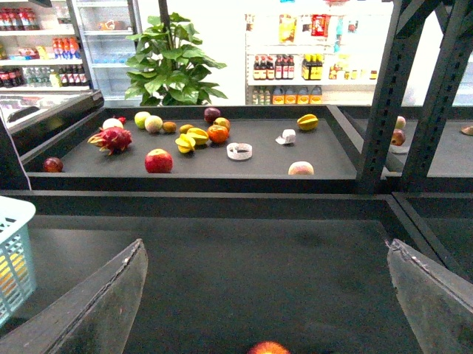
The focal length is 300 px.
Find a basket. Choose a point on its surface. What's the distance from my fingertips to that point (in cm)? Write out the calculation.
Where the fingertips would meet: at (259, 246), depth ≈ 10.0 cm
Basket: at (11, 251), depth ≈ 47.6 cm
Forward = object depth - fingertip depth = 47.6 - 10.0 = 37.6 cm
Right of the fingertips ≈ -37.6 cm
Down from the fingertips ≈ 9.4 cm
Straight-line distance = √(forward² + right² + down²) = √(37.6² + (-37.6)² + 9.4²) = 54.0 cm
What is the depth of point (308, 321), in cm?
55.9
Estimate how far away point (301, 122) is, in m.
1.314
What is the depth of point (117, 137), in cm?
121.5
